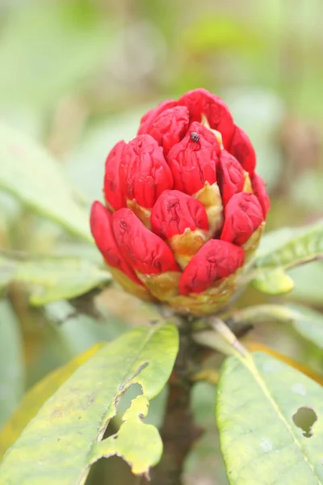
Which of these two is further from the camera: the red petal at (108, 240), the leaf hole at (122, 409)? leaf hole
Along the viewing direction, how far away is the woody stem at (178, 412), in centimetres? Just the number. 33
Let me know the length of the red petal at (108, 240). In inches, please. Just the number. 1
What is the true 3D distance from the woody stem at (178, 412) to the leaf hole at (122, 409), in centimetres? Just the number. 4
